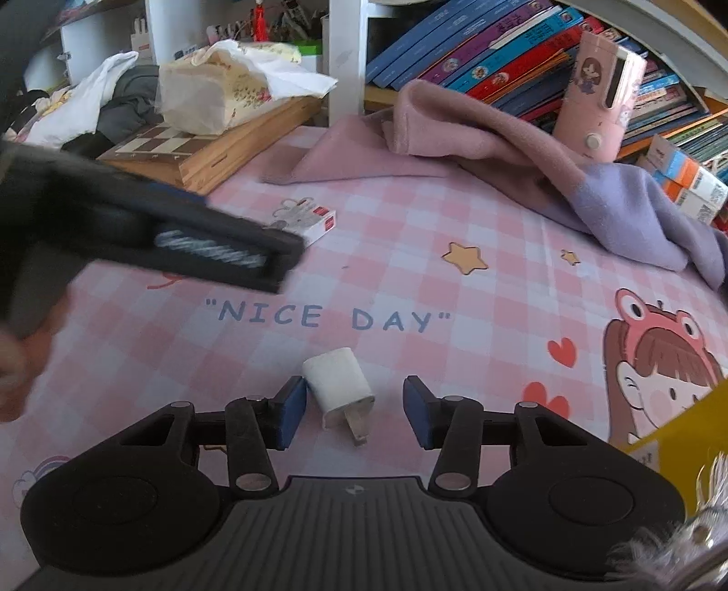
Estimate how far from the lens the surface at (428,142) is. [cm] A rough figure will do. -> Roughly 27 centimeters from the viewpoint.
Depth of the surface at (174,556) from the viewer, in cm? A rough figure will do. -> Around 4 centimeters.
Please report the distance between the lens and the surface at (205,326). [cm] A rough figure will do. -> The depth is 19 centimeters.
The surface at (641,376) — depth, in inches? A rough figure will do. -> I'd say 7 inches.
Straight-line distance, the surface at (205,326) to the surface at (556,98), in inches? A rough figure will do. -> 18 inches or so.
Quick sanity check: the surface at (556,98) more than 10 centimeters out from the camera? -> yes
